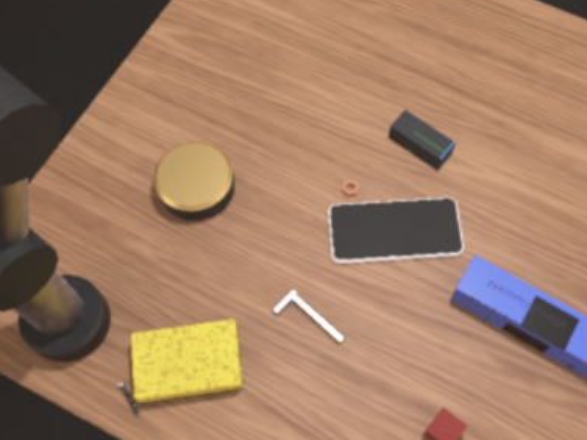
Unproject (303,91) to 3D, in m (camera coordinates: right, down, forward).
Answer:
(0.013, -0.155, 0.877)

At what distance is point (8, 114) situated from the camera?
1.489 ft

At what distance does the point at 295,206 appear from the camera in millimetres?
812

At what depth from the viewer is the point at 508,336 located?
742 mm

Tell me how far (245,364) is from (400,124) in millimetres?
318

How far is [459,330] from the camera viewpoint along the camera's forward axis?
2.451 ft

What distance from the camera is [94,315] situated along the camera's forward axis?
0.730 meters

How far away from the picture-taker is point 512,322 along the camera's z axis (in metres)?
0.714

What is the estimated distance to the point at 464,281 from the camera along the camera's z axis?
730 mm

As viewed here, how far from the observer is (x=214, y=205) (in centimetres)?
78.4

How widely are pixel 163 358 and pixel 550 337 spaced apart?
381mm

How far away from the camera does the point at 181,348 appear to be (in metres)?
0.722

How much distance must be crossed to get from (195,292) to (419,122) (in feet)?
1.027

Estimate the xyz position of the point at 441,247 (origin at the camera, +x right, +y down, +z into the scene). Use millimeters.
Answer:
(160, 30, 778)

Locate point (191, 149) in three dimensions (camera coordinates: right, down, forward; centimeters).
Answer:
(-11.1, -7.8, 80.7)
